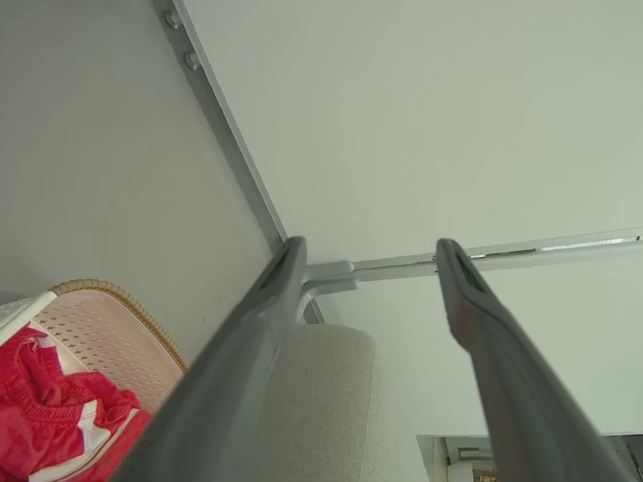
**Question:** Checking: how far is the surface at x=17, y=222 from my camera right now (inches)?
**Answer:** 17.5 inches

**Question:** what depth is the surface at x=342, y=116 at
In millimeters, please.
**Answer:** 701 millimeters

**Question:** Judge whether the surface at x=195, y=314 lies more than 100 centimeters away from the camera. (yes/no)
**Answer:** no

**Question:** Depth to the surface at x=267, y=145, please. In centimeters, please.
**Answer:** 78.3 centimeters

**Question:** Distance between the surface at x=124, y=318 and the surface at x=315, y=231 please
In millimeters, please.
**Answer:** 545 millimeters

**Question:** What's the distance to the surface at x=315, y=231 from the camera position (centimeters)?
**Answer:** 90.3 centimeters

